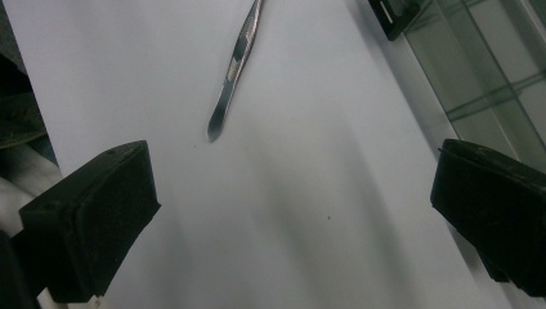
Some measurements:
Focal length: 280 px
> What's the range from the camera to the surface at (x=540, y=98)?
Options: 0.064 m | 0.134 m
0.134 m
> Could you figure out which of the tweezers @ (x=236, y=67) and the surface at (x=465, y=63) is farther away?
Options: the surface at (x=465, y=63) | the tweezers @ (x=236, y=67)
the tweezers @ (x=236, y=67)
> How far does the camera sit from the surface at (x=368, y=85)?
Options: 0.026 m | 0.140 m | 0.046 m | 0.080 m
0.140 m
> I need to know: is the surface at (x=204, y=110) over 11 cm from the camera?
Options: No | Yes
Yes
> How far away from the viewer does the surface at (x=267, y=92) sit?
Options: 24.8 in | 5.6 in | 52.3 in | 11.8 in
5.6 in
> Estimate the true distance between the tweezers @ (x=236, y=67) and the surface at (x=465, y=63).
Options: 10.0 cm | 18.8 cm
10.0 cm
